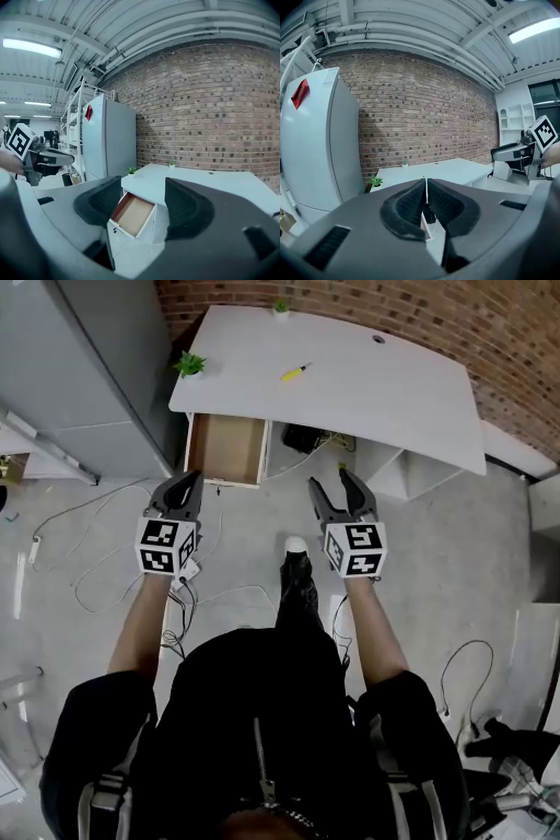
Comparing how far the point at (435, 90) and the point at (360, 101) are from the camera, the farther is the point at (435, 90).
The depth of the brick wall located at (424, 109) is 108.5 cm.
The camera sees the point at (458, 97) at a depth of 129.4 cm.
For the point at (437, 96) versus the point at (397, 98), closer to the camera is the point at (397, 98).
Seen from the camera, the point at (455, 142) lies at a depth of 128.7 cm.
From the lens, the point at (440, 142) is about 118.2 cm away.
